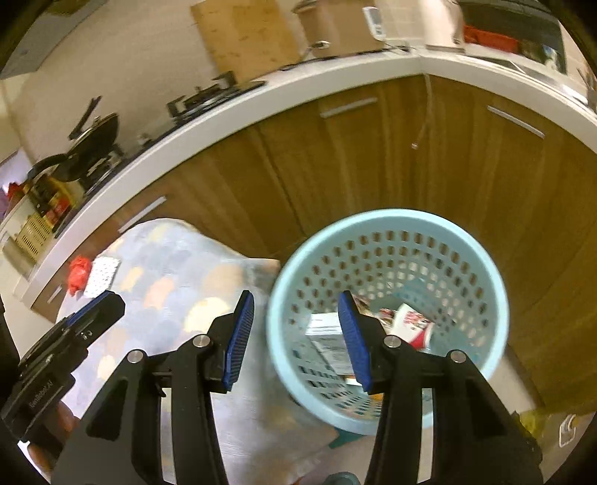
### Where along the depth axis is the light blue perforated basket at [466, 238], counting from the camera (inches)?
8.9 in

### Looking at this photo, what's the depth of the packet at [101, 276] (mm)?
298 mm

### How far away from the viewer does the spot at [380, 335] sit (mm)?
81 mm

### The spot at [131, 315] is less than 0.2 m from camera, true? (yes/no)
No

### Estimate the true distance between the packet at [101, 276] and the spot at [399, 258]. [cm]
51.3 cm

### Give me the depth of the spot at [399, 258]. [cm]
33.4 cm

